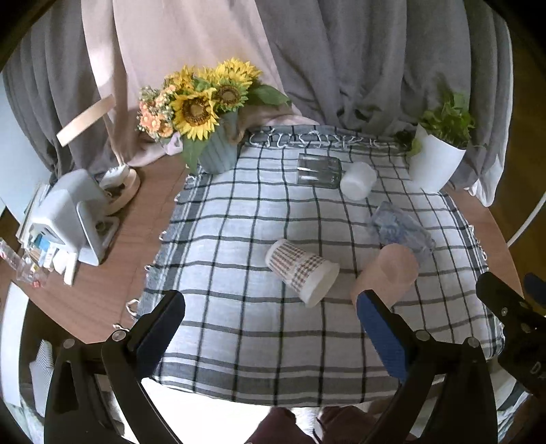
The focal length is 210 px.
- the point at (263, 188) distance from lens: 17.9 in
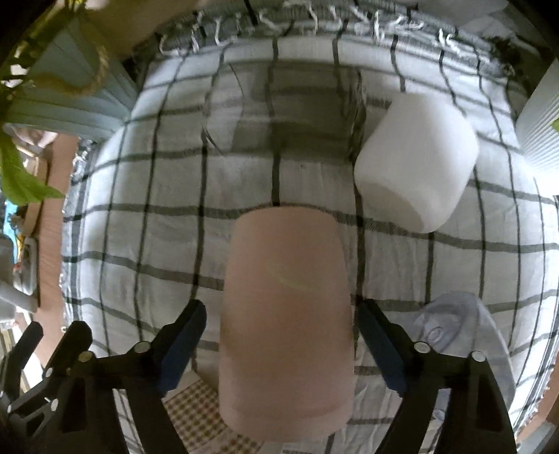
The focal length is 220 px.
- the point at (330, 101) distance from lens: 6.2 in
